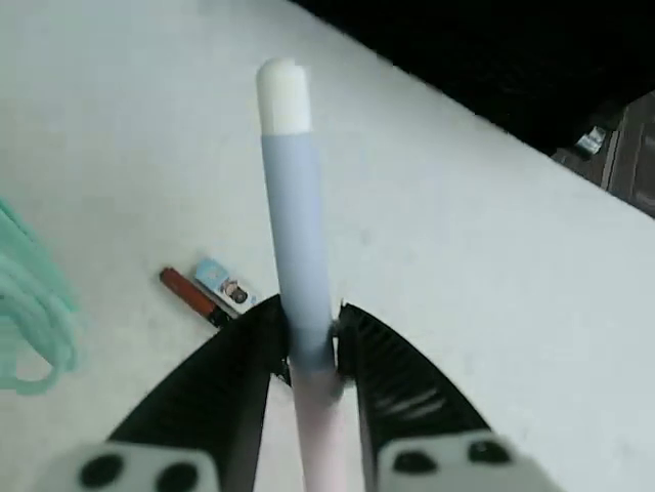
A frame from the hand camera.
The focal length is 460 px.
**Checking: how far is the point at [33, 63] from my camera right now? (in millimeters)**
about 330 mm

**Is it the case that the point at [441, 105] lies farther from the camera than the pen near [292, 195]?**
yes

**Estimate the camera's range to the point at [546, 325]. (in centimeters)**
about 34.8 cm

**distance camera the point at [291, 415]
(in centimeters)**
about 28.7 cm

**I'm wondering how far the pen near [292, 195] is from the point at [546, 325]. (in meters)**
about 0.292 m

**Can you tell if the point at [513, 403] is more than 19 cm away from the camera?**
yes

